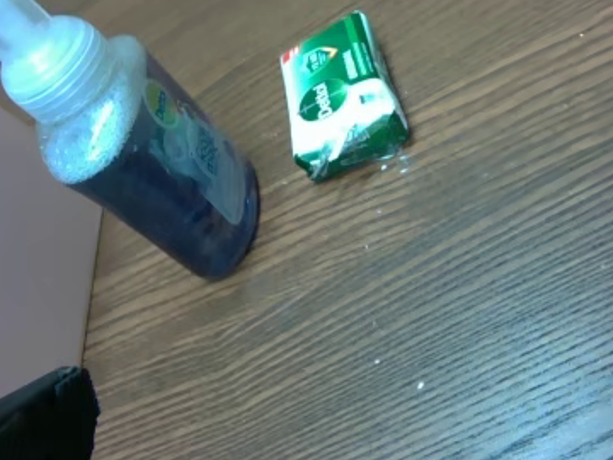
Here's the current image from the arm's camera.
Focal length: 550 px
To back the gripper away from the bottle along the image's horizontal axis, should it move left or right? Right
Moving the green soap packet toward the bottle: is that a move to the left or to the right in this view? Left
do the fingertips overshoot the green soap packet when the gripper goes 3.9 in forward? No
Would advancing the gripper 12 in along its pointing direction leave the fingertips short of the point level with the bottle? No
